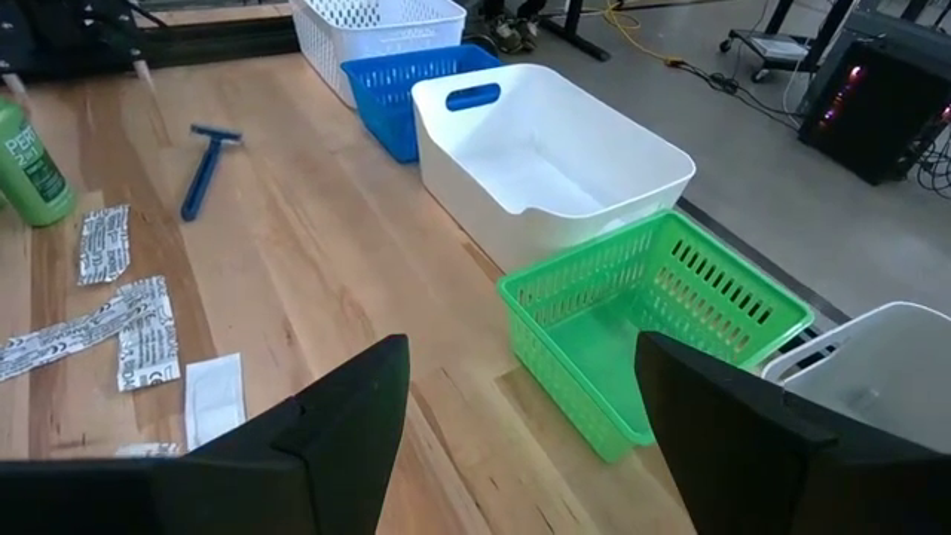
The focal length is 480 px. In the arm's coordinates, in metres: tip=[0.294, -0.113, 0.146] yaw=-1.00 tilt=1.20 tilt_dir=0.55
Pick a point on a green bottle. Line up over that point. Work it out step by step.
Green bottle: pixel (34, 187)
Spot straight below the gripper: below the picture
Gap right in the picture ≈ -0.315 m
Gap up in the picture ≈ 0.209 m
Picture right, in the arm's axes = (cos(yaw), sin(yaw)) = (cos(-1.00), sin(-1.00)) = (0.540, -0.841)
Picture up, in the arm's axes = (-sin(yaw), cos(yaw)) = (0.841, 0.540)
Move = gap right × picture right + gap up × picture up = -0.315 × (0.540, -0.841) + 0.209 × (0.841, 0.540) = (0.006, 0.378) m
New position = tip + move = (0.294, -0.113) + (0.006, 0.378) = (0.300, 0.265) m
Distance to move = √(0.006² + 0.378²) = 0.378 m
Lined up already (within 0.02 m)? 0.378 ≥ 0.02, so no
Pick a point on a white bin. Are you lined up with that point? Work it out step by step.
White bin: pixel (546, 170)
Spot straight below the gripper: below the picture
Gap right in the picture ≈ 0.054 m
Gap up in the picture ≈ 0.330 m
Picture right, in the arm's axes = (cos(yaw), sin(yaw)) = (cos(-1.00), sin(-1.00)) = (0.540, -0.841)
Picture up, in the arm's axes = (-sin(yaw), cos(yaw)) = (0.841, 0.540)
Move = gap right × picture right + gap up × picture up = 0.054 × (0.540, -0.841) + 0.330 × (0.841, 0.540) = (0.307, 0.133) m
New position = tip + move = (0.294, -0.113) + (0.307, 0.133) = (0.601, 0.020) m
Distance to move = √(0.307² + 0.133²) = 0.335 m
Lined up (within 0.02 m)? 0.335 ≥ 0.02, so no
